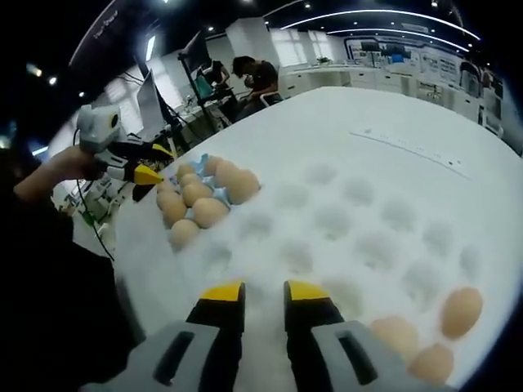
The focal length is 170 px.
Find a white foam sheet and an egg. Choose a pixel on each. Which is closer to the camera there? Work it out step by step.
White foam sheet: at (358, 216), depth: about 14.8 cm
Egg: at (209, 211), depth: about 19.6 cm
Depths: 14.8 < 19.6
Answer: white foam sheet
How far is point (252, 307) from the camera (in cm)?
11.7
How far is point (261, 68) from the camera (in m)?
1.473
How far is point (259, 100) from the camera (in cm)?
168.1
